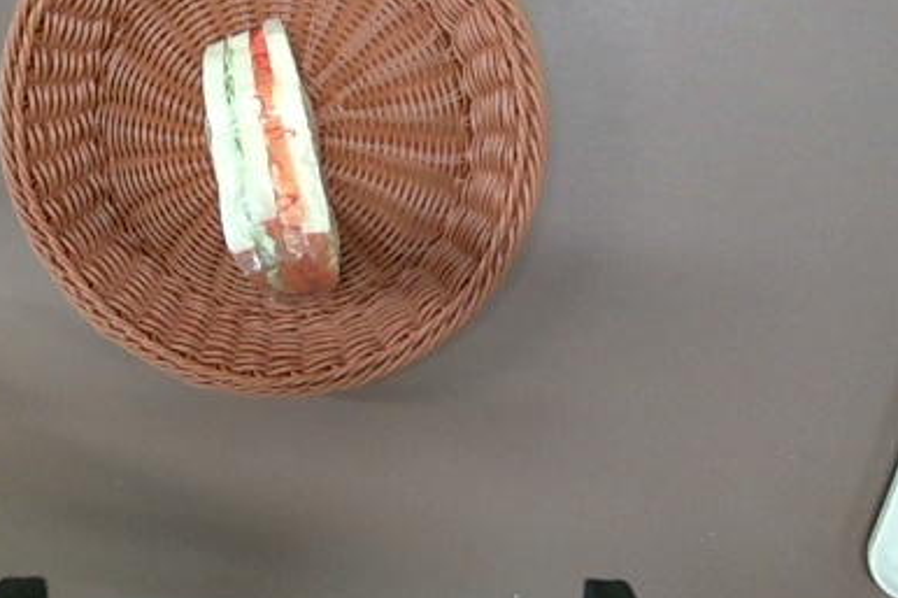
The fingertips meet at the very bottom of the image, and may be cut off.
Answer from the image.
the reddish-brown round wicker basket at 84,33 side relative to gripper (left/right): left
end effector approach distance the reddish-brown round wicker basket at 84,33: 0.365 m
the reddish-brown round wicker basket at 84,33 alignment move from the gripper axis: 0.155 m left / 0.144 m up
